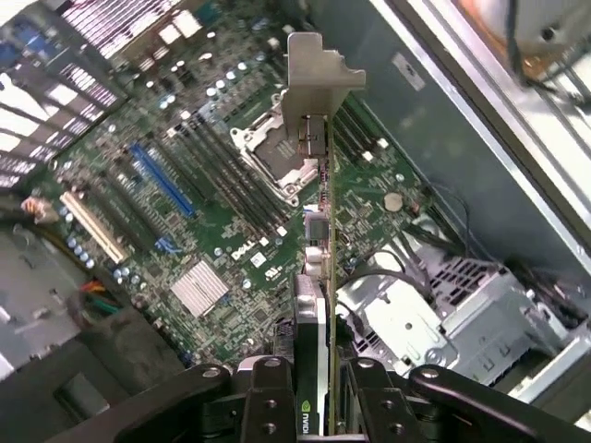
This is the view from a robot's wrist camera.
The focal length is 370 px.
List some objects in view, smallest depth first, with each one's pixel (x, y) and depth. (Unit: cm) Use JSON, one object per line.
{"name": "blue expansion slot", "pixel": [150, 166], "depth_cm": 36.6}
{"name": "silver heatsink", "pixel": [199, 289], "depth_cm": 36.6}
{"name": "black memory slot", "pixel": [174, 161], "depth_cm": 36.7}
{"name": "black memory slot", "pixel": [117, 221], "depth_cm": 36.7}
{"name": "black memory slot", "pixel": [113, 182], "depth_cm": 36.8}
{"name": "black memory slot", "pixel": [236, 162], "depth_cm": 36.9}
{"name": "black memory slot", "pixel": [248, 193], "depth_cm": 37.0}
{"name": "black memory slot", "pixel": [211, 173], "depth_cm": 37.1}
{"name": "green computer motherboard", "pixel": [213, 253], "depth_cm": 37.3}
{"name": "black memory slot", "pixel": [340, 128], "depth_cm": 37.7}

